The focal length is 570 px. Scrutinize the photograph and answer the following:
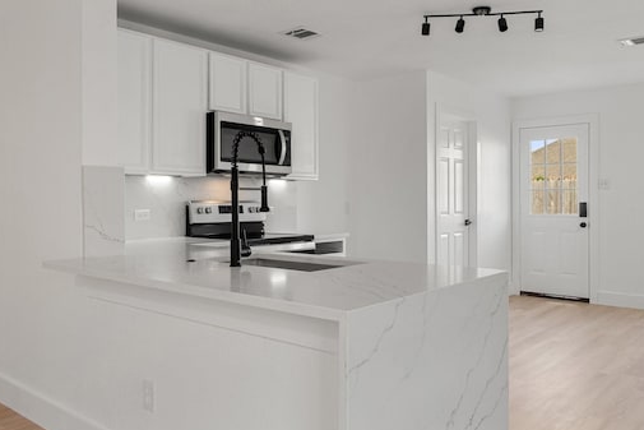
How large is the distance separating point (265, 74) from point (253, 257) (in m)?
1.98

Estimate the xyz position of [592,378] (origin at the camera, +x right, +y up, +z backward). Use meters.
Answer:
(1.74, -1.05, -3.67)

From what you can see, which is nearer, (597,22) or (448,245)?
(597,22)

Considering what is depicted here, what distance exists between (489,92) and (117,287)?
499 cm

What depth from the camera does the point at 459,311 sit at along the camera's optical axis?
1.89 meters

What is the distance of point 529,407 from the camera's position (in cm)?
316

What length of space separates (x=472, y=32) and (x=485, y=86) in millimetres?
2045

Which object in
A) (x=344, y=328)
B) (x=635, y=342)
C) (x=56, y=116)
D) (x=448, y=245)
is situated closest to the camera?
(x=344, y=328)

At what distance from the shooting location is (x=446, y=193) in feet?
18.8

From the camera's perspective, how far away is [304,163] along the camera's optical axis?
15.3 ft

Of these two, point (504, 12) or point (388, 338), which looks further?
point (504, 12)

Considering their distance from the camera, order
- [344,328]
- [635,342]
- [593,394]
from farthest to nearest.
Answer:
1. [635,342]
2. [593,394]
3. [344,328]

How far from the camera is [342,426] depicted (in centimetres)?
149

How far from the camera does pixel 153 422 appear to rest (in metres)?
2.29

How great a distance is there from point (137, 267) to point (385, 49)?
295cm

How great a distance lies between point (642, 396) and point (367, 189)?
3023 millimetres

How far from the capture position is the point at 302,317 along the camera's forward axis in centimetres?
174

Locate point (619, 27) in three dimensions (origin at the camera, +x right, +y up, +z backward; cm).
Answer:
(209, 132, -393)

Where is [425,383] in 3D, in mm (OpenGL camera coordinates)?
(316, -513, -1747)

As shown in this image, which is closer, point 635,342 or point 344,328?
point 344,328

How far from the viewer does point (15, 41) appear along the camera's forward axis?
3159 mm

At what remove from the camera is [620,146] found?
6055mm

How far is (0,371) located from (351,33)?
3.11m
